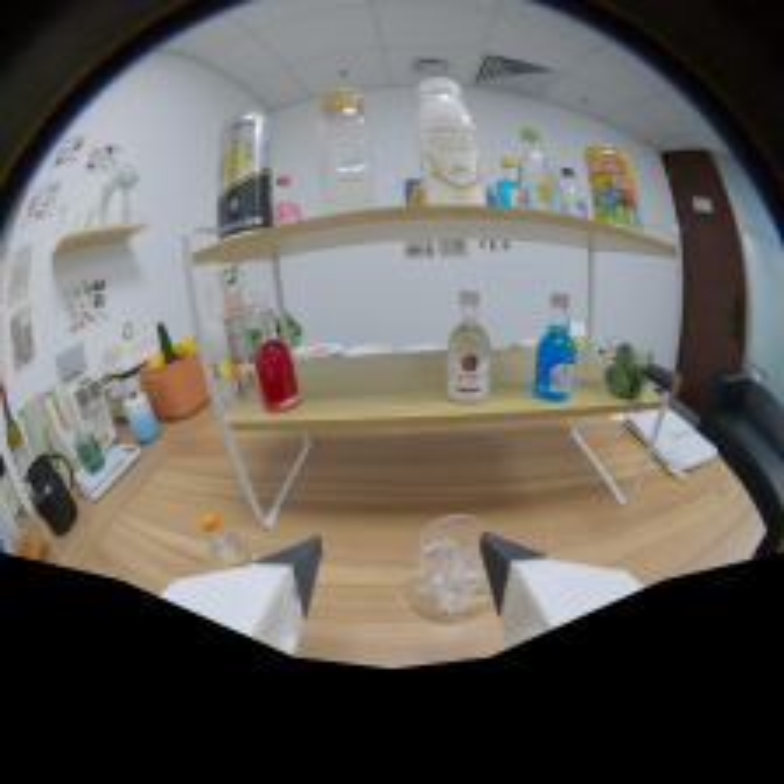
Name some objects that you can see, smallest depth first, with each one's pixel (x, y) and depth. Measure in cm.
1. white bottle: [533, 166], 18.4 cm
2. glass jar with cork lid: [344, 145], 18.6 cm
3. black beverage can: [243, 190], 19.8 cm
4. clear glass cup: [453, 572], 20.6 cm
5. small bottle with orange cap: [225, 547], 23.2 cm
6. blue liquid bottle: [554, 355], 24.4 cm
7. white bottle: [467, 348], 25.1 cm
8. white bottle: [575, 201], 26.2 cm
9. red liquid bottle: [274, 365], 26.9 cm
10. blue liquid bottle: [509, 194], 27.7 cm
11. two-tier wooden shelf: [393, 390], 31.6 cm

